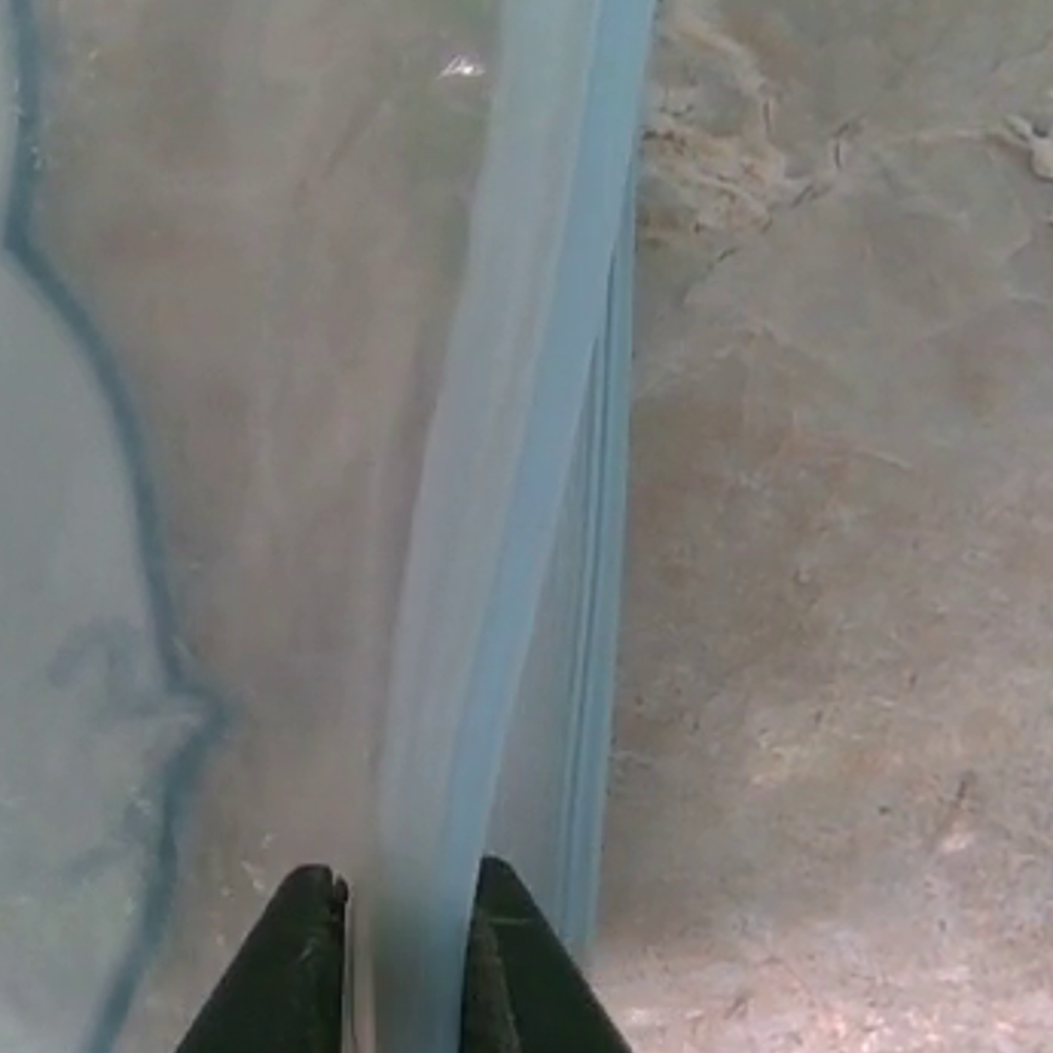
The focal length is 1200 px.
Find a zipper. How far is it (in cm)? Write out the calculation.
Pixel: (526, 386)
Edges: (416, 497), (620, 515)
Span in pixels = √((620 − 416)² + (515 − 497)²) = 205 px
True span ≈ 1.8 cm
Distance = focal length × true span ÷ span in pixels = 1200 × 1.8 ÷ 205 = 10.5 cm
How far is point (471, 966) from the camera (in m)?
0.075
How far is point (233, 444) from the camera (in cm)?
10.9
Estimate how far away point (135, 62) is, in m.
0.107
